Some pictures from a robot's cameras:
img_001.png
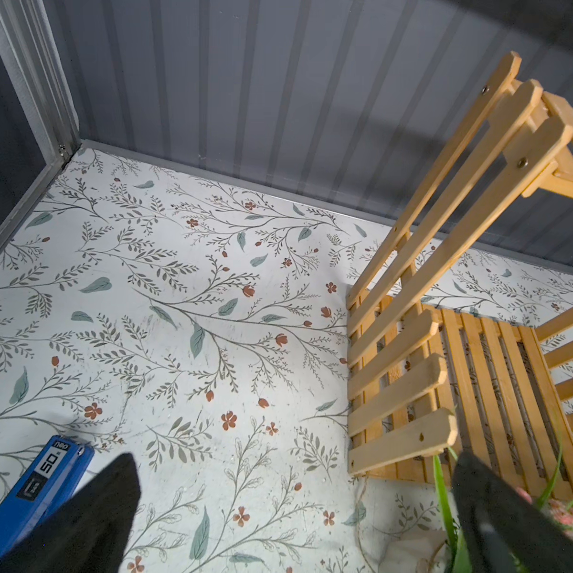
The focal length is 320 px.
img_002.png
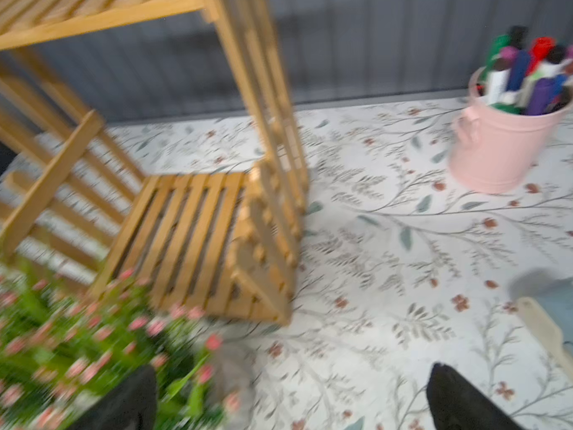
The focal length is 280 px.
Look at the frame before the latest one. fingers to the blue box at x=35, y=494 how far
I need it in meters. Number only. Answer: 0.251
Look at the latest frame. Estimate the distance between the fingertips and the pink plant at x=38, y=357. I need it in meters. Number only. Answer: 0.235
